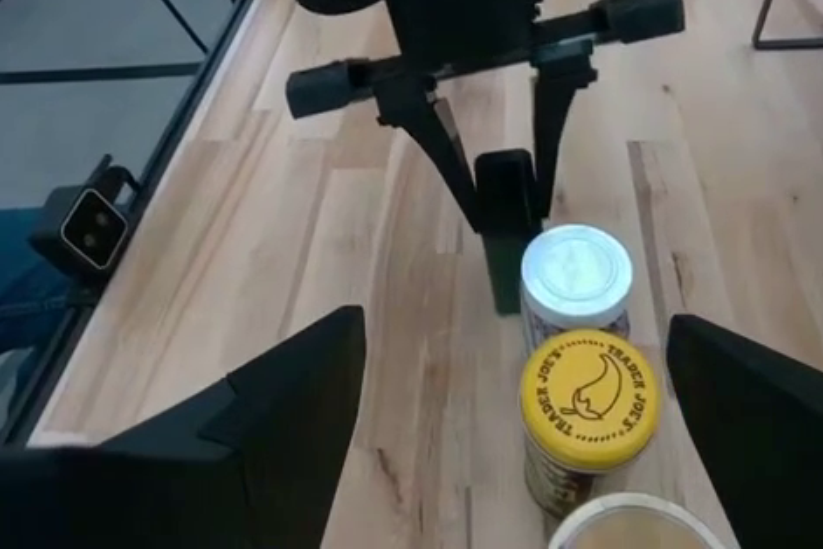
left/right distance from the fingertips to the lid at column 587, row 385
That's 3.2 cm to the right.
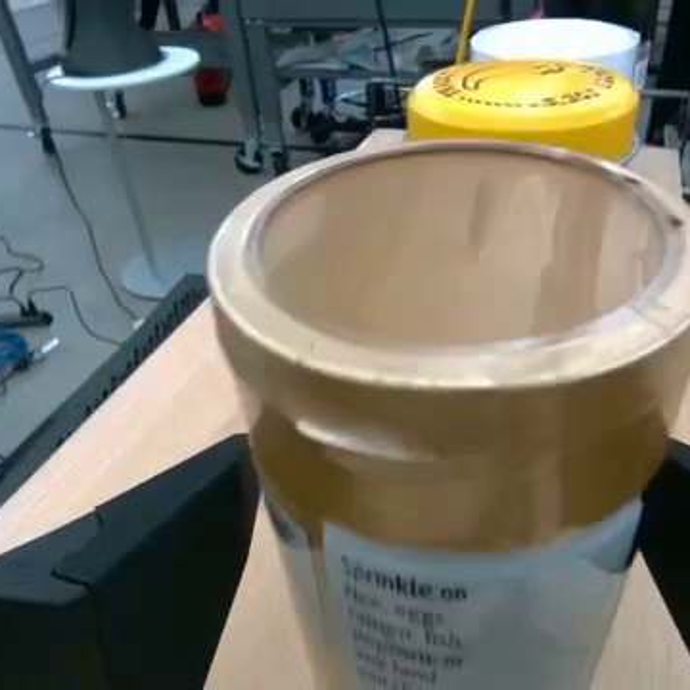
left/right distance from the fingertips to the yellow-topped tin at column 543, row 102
That's 2.1 cm to the right.
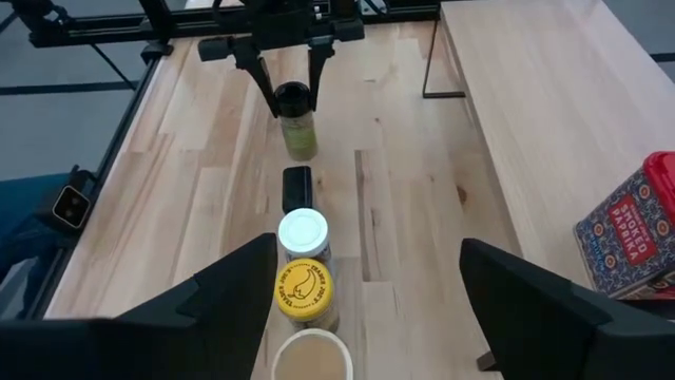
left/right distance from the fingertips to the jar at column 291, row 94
That's 6.8 cm to the left.
